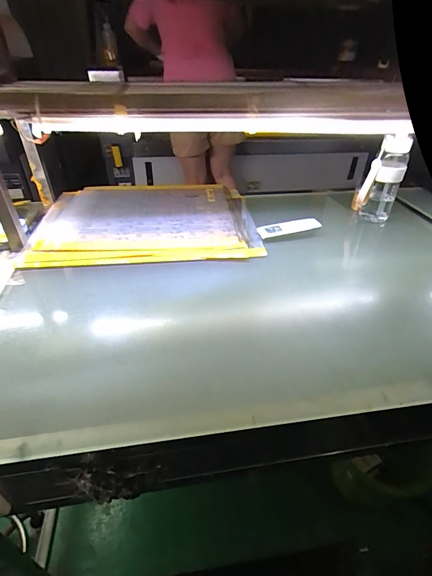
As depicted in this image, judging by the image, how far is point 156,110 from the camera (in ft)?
1.925

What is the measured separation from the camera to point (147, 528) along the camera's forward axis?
37.88 inches

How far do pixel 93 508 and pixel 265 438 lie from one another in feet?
2.704

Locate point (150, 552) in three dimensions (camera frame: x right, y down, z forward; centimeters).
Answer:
(-19.0, 76.8, 93.3)

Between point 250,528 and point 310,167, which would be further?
point 310,167

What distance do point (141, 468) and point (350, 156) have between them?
6.089ft

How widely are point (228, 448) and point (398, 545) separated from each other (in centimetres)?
74.1

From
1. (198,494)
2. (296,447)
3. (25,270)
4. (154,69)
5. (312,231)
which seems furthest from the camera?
(154,69)

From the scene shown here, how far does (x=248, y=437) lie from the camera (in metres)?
0.434

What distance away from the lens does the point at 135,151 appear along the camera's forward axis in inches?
57.50

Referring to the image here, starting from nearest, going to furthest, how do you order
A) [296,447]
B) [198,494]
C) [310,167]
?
[296,447]
[198,494]
[310,167]

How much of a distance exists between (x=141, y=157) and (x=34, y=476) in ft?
4.556

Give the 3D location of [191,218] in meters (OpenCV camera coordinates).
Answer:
(-0.066, -0.189, 0.870)

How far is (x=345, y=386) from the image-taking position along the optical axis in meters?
0.466

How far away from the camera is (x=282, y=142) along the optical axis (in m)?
1.589

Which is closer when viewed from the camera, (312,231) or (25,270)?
(25,270)

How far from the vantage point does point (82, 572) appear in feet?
2.891

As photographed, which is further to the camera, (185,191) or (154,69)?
(154,69)

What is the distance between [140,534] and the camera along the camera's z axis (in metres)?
0.953

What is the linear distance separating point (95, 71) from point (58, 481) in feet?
4.100

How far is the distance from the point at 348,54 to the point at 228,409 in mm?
1980

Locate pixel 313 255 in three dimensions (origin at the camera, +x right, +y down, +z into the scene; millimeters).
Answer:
(232, -78, 767)

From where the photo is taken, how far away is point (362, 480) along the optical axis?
90.5cm
